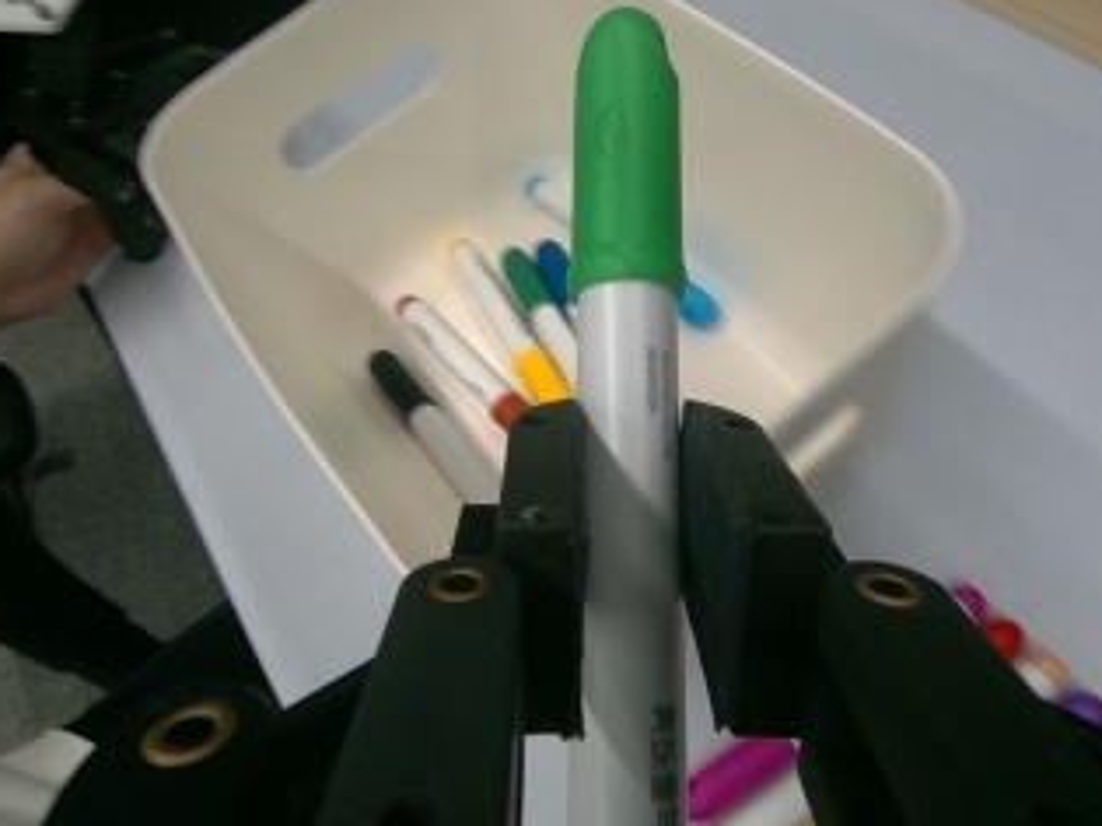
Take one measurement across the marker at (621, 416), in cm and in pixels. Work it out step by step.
Actual size ≈ 1.1 cm
Endpoints: (585, 416), (676, 416)
Apparent size = 676 - 585 = 91 px
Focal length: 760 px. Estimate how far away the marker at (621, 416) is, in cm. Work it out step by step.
Depth = focal length · actual size / apparent size = 760 · 1.1 / 91 = 9.2 cm
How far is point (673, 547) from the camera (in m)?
0.092
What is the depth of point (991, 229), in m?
0.357
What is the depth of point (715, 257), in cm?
35.6
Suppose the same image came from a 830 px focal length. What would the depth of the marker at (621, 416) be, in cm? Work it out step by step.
Depth = focal length · actual size / apparent size = 830 · 1.1 / 91 = 10.0 cm
